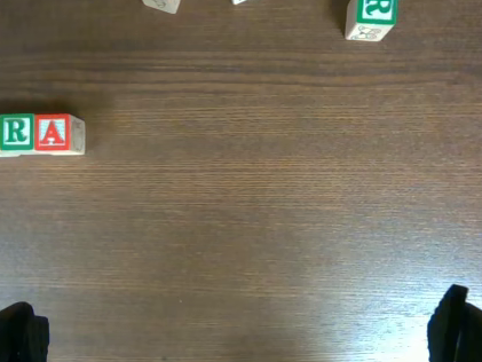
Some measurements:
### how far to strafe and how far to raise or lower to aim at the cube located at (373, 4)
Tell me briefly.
About 11.8 cm to the right and 8.4 cm up.

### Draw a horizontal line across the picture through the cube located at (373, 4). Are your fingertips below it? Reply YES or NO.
YES.

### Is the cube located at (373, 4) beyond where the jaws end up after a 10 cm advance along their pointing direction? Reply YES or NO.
YES

